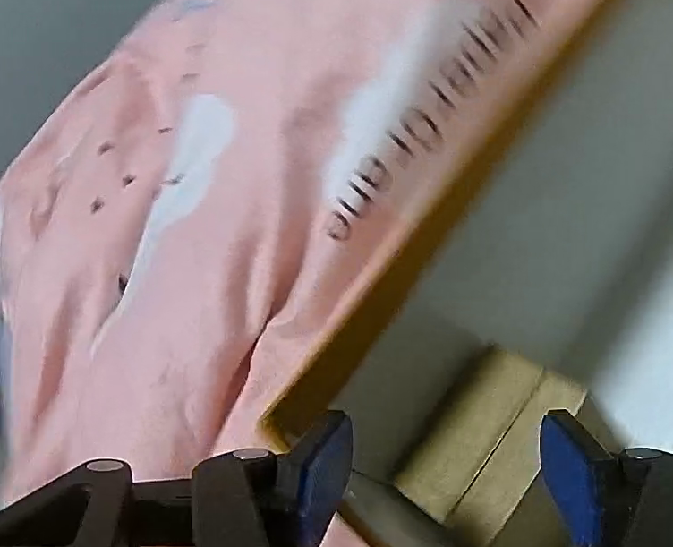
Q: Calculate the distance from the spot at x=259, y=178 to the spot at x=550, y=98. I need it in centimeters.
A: 22.5 cm or so.
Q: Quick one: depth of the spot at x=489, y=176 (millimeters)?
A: It's about 197 mm away.
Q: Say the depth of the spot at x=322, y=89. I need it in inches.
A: 15.2 in, roughly.
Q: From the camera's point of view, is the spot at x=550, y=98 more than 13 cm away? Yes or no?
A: yes
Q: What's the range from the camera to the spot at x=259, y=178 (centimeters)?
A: Around 39.4 cm.
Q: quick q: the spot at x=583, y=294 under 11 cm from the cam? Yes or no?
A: no
